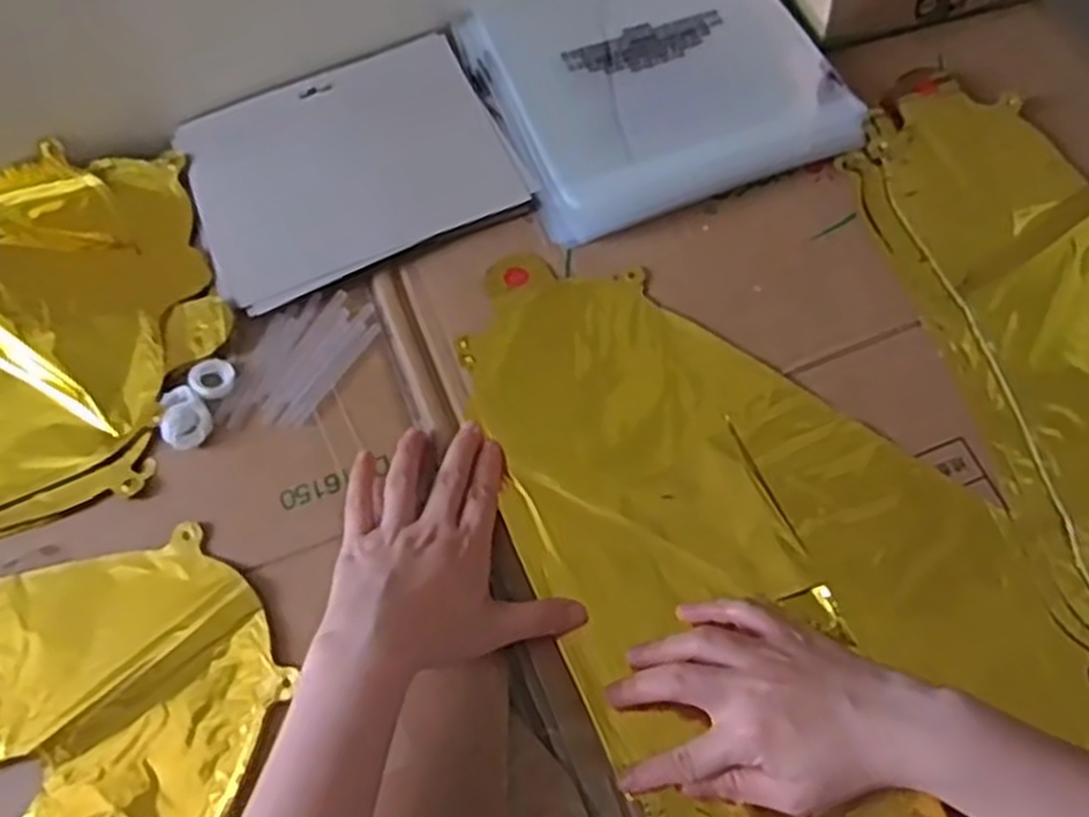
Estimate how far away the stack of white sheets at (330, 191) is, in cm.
59.6
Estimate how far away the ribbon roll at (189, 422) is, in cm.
52.5
